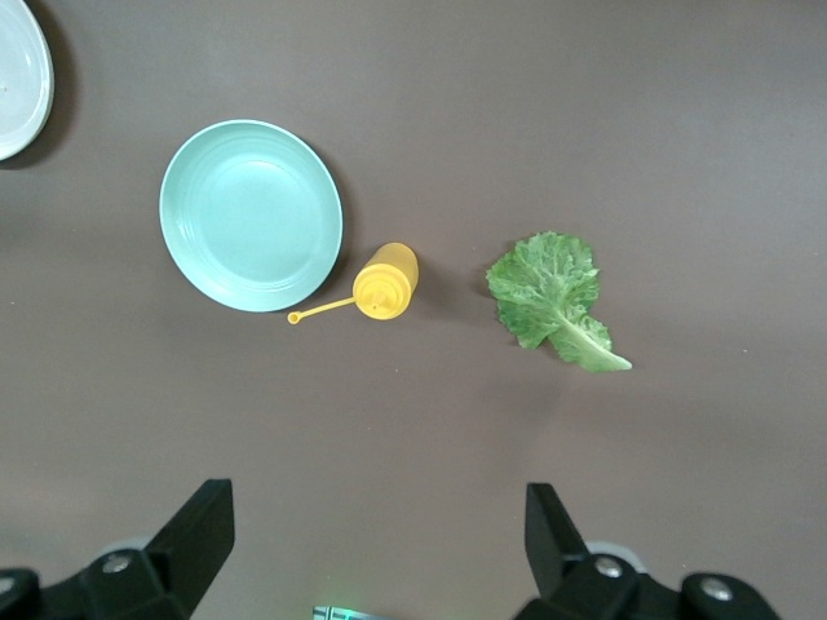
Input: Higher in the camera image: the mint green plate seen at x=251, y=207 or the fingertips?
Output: In the camera image, the mint green plate seen at x=251, y=207 appears higher than the fingertips.
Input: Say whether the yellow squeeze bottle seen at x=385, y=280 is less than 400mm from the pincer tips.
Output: yes
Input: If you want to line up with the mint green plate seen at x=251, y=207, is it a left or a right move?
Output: Left, judging by the image.
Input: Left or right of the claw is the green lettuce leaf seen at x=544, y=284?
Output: Hmm, right.
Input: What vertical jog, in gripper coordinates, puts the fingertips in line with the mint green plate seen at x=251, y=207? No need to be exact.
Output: The TCP, moving up or down in the gripper frame to center on the mint green plate seen at x=251, y=207, needs to go 0.13m up.
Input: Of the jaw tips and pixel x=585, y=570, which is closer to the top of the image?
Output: The jaw tips are nearer the top of the image than pixel x=585, y=570.
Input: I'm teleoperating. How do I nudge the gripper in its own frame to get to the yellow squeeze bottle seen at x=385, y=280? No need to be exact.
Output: It's 0.01m to the left, 0.06m up and 0.25m forward.
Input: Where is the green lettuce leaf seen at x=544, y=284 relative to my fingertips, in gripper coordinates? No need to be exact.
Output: The hand-frame displacement from the fingertips to the green lettuce leaf seen at x=544, y=284 is 0.15m to the right, 0.05m up and 0.36m forward.
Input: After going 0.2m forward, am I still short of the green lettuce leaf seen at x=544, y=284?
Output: yes
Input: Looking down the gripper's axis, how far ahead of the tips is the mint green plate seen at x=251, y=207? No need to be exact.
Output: Roughly 0.39m.
